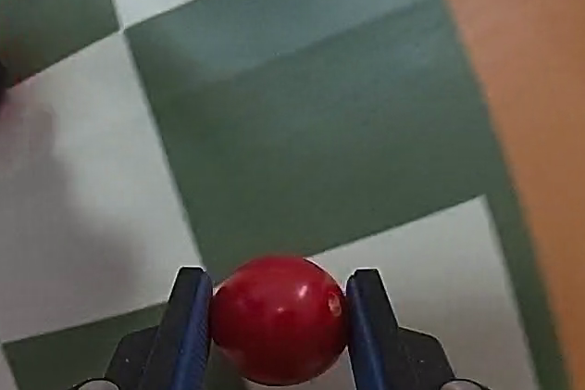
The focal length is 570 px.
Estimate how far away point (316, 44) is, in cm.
14.3
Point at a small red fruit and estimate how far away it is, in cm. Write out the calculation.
Location: (278, 319)
Edges: (236, 270), (326, 369)
Size in pixels = sqrt((326 - 236)^2 + (369 - 270)^2) = 134 px
Actual size ≈ 2.7 cm
Distance from the camera = focal length * actual size / size in pixels = 570 * 2.7 / 134 = 11.5 cm
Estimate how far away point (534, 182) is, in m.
0.13
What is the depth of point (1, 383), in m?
0.16
